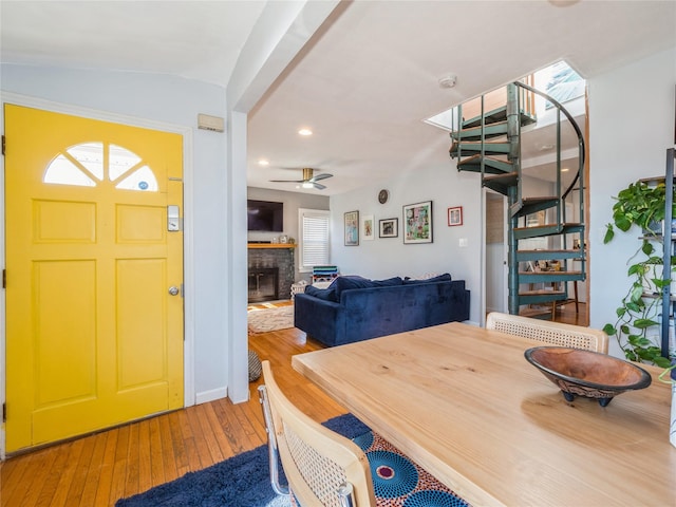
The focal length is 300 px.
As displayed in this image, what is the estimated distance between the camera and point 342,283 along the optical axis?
3316 mm

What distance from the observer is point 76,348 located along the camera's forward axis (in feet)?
5.99

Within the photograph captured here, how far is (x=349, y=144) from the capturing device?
3887mm

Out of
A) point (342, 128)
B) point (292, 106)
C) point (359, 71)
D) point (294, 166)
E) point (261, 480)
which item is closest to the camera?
point (261, 480)

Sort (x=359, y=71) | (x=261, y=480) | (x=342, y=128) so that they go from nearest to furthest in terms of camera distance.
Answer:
(x=261, y=480)
(x=359, y=71)
(x=342, y=128)

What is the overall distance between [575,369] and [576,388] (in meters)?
0.21

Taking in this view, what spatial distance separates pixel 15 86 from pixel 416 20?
2254 mm

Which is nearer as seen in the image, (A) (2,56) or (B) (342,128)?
(A) (2,56)

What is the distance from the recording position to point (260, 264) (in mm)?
6539

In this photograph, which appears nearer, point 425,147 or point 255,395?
point 255,395

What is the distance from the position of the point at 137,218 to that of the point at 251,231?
444cm

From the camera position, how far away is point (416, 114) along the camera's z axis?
2953 millimetres

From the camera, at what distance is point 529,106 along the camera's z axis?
3547 millimetres

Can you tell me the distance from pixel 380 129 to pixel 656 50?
213cm

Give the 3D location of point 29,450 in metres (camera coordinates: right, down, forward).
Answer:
(-1.73, 1.10, 1.70)

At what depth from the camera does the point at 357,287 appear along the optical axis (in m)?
3.35

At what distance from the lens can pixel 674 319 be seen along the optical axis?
1.86 meters

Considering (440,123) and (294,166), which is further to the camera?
(294,166)

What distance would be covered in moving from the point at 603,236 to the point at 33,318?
3806mm

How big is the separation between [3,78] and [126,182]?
0.73 m

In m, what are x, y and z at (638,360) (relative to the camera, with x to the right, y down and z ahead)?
(2.02, 0.72, 2.04)

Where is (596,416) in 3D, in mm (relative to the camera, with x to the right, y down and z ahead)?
(603, 381, 709)

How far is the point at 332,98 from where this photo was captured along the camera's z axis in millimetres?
2660
